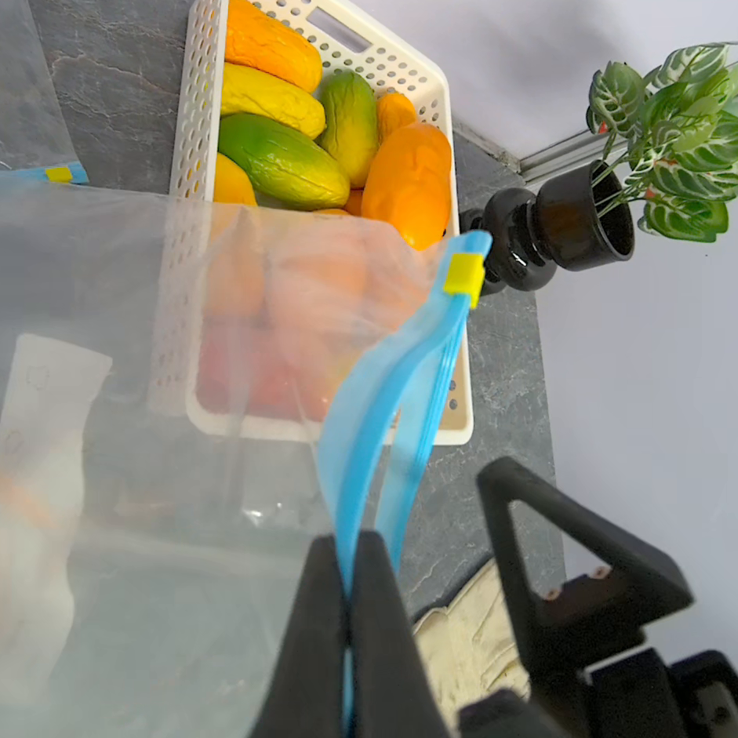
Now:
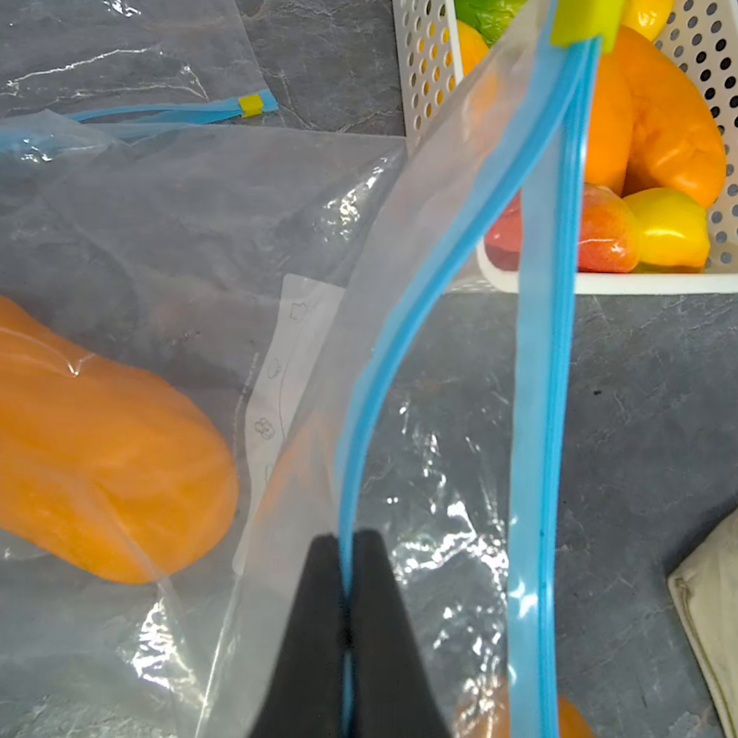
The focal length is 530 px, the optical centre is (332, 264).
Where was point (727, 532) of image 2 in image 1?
hidden
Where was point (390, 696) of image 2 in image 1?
on the gripper
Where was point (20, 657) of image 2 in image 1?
out of view
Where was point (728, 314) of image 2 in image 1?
hidden
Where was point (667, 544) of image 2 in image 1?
hidden
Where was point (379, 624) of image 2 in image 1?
on the gripper
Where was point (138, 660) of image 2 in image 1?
out of view
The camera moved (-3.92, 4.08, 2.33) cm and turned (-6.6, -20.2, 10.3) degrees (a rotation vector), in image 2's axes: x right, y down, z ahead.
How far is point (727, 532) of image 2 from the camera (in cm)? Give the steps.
In image 1: hidden, so can't triangulate
Depth ≈ 37.4 cm
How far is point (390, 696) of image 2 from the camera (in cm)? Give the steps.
In image 1: it moves with the camera, so can't triangulate
Depth ≈ 6.3 cm
